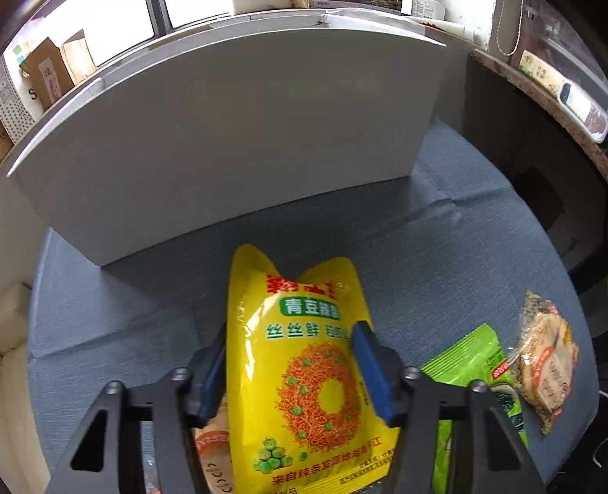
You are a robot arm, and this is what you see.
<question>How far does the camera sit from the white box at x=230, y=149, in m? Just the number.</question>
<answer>0.123</answer>
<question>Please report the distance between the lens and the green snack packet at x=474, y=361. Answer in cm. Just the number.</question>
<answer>9.7</answer>
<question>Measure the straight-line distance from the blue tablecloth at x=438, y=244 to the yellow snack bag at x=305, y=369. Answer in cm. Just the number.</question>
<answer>12.9</answer>
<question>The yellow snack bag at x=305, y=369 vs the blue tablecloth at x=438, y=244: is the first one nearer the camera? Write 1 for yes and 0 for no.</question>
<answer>1</answer>
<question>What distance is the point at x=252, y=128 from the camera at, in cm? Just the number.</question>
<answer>11.7</answer>
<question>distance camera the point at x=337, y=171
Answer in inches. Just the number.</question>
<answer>6.5</answer>
